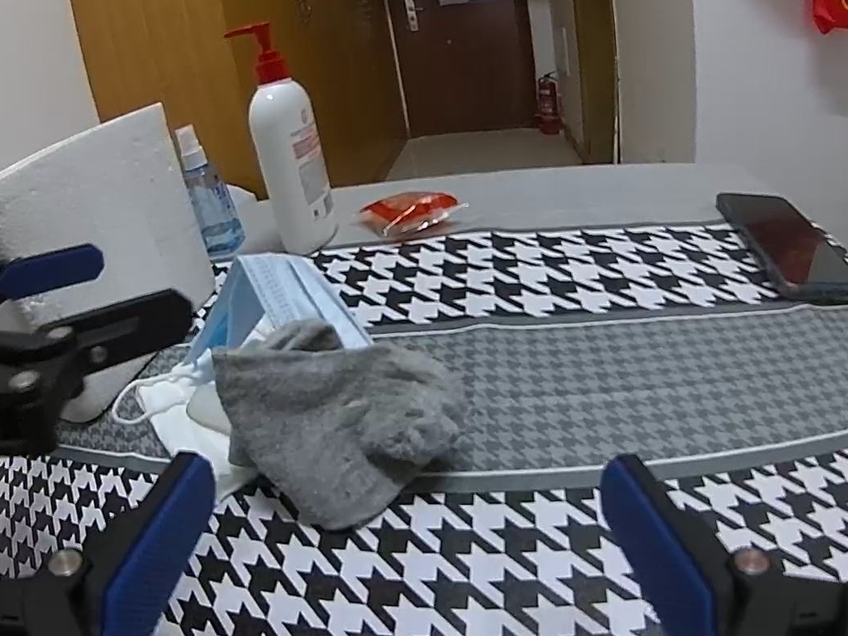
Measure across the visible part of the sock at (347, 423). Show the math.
Physical size ~ 8.4 cm
Opposite edges: (323, 321), (370, 520)
Size in pixels = sqrt((370 - 323)**2 + (520 - 321)**2) = 204 px
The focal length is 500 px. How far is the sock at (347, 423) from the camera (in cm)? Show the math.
Depth = focal length * physical size / size in pixels = 500 * 8.4 / 204 = 20.6 cm
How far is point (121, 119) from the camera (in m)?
0.271
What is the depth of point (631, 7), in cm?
135.9
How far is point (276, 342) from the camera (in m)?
0.188
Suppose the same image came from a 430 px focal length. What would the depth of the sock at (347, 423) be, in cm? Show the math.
Depth = focal length * physical size / size in pixels = 430 * 8.4 / 204 = 17.7 cm
